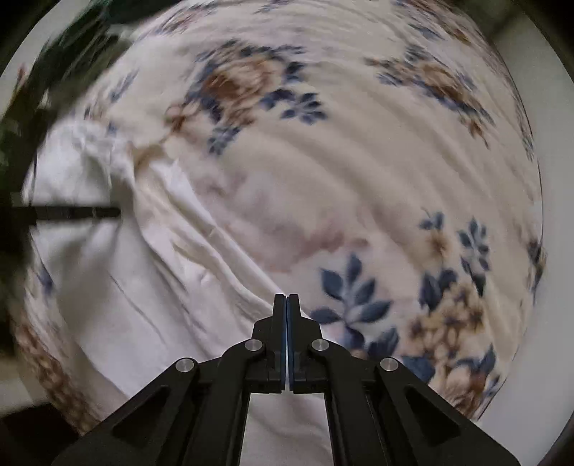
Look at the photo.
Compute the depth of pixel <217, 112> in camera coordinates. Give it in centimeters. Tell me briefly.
Roughly 22 cm from the viewpoint.
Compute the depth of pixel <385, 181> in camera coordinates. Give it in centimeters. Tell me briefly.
Roughly 19 cm from the viewpoint.
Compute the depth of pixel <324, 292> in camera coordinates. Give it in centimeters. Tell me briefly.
Roughly 19 cm from the viewpoint.
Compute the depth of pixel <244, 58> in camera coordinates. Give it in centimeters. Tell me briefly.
Roughly 23 cm from the viewpoint.
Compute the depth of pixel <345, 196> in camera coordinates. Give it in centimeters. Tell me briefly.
Roughly 19 cm from the viewpoint.
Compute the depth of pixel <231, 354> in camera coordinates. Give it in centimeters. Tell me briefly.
Roughly 7 cm from the viewpoint.
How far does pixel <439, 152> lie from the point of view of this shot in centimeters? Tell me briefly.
19 cm or so.
